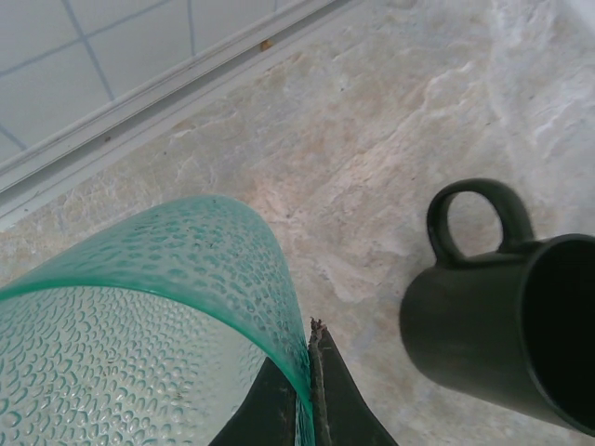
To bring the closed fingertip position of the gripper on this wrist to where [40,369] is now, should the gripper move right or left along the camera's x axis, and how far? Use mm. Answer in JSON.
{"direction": "left", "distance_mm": 77}

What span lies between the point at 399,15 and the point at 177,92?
187mm

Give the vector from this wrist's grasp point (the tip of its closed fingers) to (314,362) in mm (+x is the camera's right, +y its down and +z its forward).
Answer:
(3, -4, -19)

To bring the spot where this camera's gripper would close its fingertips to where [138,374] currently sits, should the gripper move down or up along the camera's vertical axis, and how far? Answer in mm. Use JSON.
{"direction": "down", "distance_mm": 19}

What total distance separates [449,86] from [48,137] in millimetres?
292

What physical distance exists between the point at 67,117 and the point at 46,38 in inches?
2.50

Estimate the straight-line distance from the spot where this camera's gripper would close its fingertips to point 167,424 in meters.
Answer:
0.064

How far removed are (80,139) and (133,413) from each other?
0.638ft

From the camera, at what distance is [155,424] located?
12.2 centimetres

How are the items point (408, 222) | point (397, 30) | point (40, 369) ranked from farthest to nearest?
point (397, 30) → point (408, 222) → point (40, 369)

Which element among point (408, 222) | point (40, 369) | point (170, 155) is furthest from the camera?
point (408, 222)

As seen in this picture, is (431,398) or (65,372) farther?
(431,398)

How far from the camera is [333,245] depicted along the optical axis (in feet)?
0.763

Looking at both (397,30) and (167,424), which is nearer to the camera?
(167,424)

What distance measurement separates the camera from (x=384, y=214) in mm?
246

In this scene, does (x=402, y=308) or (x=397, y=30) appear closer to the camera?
(x=402, y=308)

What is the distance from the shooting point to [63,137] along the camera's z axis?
242mm

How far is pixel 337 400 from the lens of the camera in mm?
63

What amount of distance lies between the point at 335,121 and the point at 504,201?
0.124 meters

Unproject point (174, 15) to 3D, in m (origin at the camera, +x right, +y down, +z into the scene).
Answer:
(-0.078, -0.134, 0.231)

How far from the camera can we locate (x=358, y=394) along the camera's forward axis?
0.205ft

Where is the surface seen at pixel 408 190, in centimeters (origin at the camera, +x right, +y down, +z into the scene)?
(7.8, -2.4, 25.4)

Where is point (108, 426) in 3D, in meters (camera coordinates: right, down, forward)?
(-0.061, 0.065, 0.117)

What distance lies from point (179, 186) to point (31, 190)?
0.084 meters

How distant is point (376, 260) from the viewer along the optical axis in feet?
0.776

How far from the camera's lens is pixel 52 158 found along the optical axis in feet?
0.772

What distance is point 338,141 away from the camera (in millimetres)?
251
